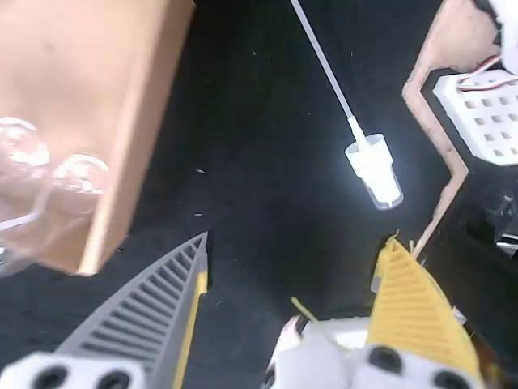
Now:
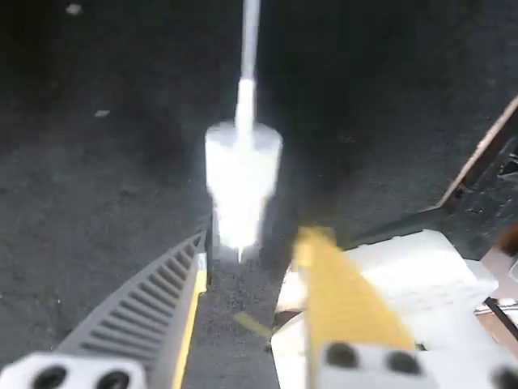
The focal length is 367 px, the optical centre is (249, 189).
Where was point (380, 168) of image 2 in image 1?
[356, 269]
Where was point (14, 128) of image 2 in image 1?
[169, 217]
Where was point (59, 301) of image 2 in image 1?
hidden
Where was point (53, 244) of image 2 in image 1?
hidden
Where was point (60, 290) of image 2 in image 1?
hidden
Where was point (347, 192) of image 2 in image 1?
[336, 281]
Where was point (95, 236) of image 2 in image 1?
hidden
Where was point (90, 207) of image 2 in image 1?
hidden
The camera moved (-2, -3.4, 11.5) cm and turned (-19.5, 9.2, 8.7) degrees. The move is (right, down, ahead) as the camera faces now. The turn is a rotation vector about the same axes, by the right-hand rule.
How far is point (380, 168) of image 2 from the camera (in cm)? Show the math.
In image 1: (356, 269)
Lens distortion: small
With the camera's turn undone = (356, 269) rotated by (19.5, -9.2, -8.7) degrees = (294, 130)
Shift in x = 294 − 380 = -86 px
Pixels from centre = 294 − 249 = 45 px
Depth = (focal length × move right − pixels from centre × move ahead) / shift = (367 × (-2) − 45 × 11.5) / (-86) = (-734 − 517.5) / (-86) = -1251.5 / (-86) = 14.6 cm
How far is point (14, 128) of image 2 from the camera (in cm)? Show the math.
In image 1: (169, 217)
Lens distortion: small
With the camera's turn undone = (169, 217) rotated by (19.5, -9.2, -8.7) degrees = (97, 106)
Shift in x = 97 − 14 = 83 px
Pixels from centre = 97 − 249 = -152 px
Depth = (focal length × move right − pixels from centre × move ahead) / shift = (367 × (-2) − (-152) × 11.5) / 83 = (-734 − (-1748)) / 83 = 1014 / 83 = 12.2 cm
